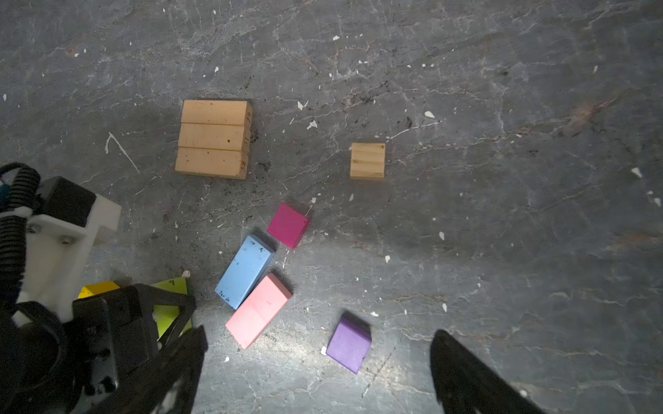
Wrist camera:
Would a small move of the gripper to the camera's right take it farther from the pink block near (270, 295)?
Yes.
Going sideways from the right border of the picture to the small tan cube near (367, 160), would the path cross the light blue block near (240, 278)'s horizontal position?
No.
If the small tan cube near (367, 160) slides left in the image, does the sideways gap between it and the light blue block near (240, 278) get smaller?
Yes.
